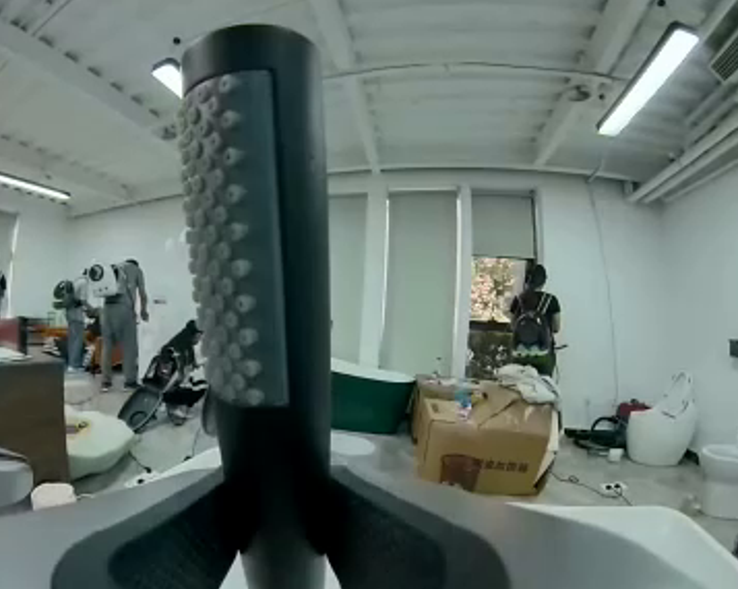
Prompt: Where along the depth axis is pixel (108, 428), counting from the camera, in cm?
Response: About 189.9 cm.

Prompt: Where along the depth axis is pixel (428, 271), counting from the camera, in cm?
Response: About 469.1 cm.

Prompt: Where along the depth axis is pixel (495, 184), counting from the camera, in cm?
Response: About 461.8 cm.

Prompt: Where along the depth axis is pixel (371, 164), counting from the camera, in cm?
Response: About 438.7 cm.

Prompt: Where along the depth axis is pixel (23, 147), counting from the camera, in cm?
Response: About 270.6 cm.

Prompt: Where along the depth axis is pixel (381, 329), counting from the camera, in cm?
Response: About 458.8 cm.

